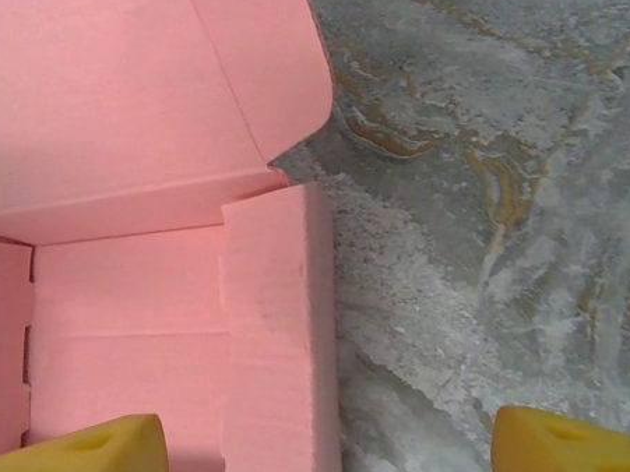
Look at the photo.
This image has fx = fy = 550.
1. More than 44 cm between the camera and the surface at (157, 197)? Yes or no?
No
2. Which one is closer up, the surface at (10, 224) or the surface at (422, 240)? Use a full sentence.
The surface at (10, 224) and the surface at (422, 240) differ in depth, and the closer of them is the surface at (422, 240).
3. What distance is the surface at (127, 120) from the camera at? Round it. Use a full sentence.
The photo places the surface at (127, 120) at a depth of 16 cm.
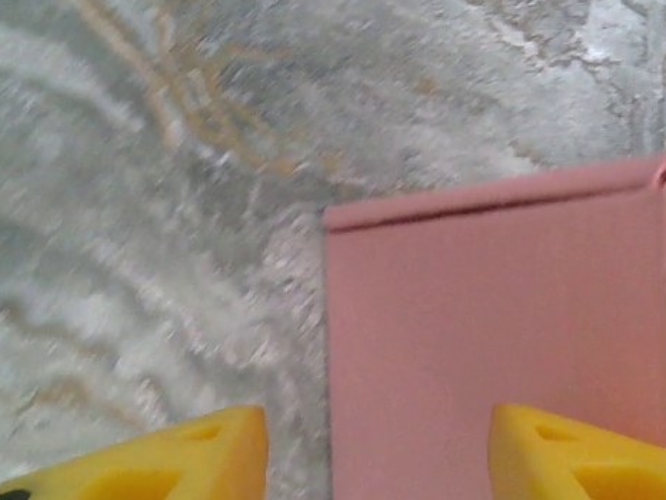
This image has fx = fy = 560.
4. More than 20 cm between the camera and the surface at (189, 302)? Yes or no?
No
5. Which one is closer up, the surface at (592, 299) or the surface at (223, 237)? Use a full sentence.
The surface at (592, 299) and the surface at (223, 237) differ in depth, and the closer of them is the surface at (592, 299).
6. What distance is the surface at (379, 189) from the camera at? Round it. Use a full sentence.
The photo places the surface at (379, 189) at a depth of 18 cm.
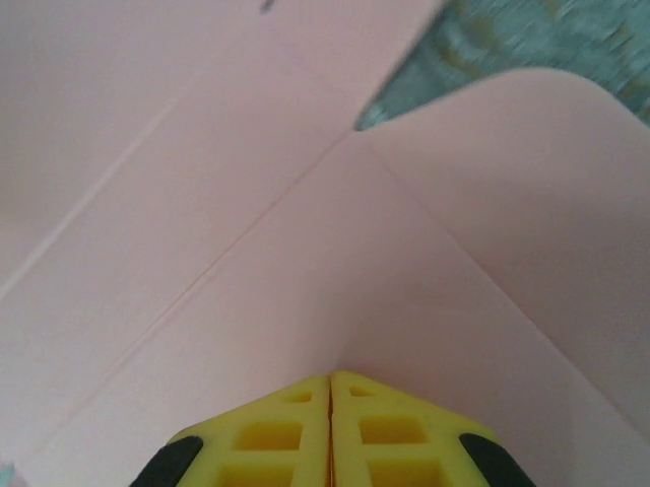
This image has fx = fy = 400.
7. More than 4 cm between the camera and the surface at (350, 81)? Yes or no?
Yes
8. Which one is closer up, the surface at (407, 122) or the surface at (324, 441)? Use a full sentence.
The surface at (407, 122) and the surface at (324, 441) differ in depth, and the closer of them is the surface at (324, 441).
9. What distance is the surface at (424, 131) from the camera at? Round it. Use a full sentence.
The photo places the surface at (424, 131) at a depth of 9 cm.
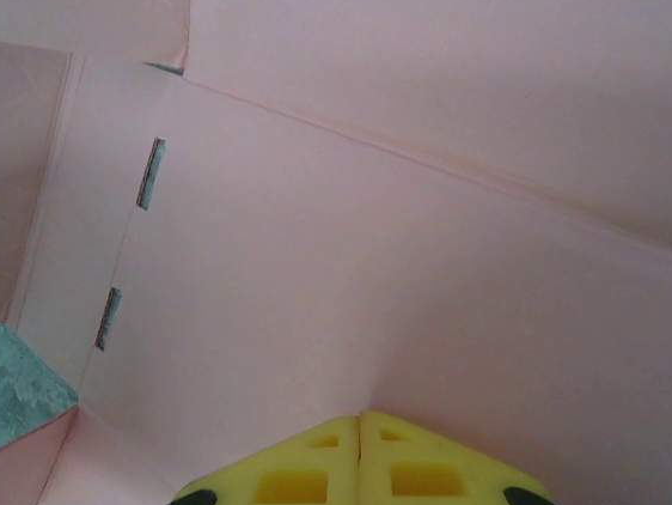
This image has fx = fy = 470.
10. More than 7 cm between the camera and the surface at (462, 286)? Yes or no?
Yes
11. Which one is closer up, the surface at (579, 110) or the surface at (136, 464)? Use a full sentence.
The surface at (579, 110) and the surface at (136, 464) differ in depth, and the closer of them is the surface at (579, 110).
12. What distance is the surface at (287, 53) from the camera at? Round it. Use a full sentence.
The photo places the surface at (287, 53) at a depth of 11 cm.
